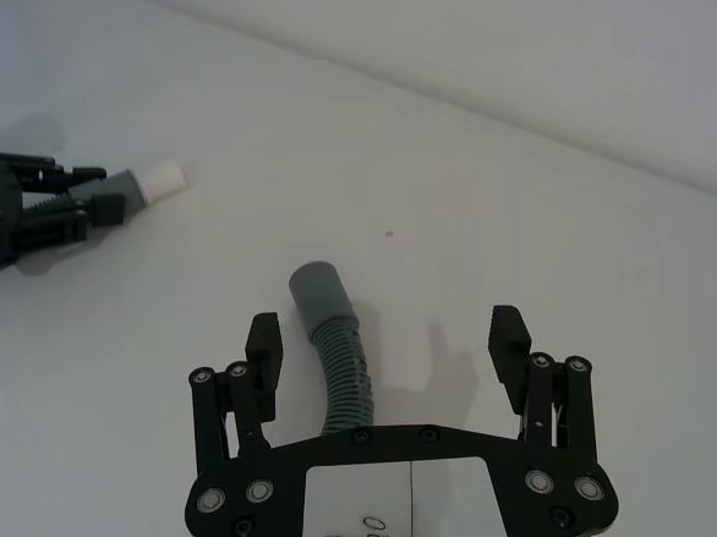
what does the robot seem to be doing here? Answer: handling a flexible ribbed hose
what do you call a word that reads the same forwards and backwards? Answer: a palindrome
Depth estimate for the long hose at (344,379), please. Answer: It's about 213 mm away.
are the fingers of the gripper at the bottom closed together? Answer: no, they're spread wide apart.
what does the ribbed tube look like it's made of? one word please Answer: plastic
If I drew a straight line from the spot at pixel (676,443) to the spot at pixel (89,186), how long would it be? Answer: The distance is about 338 mm.
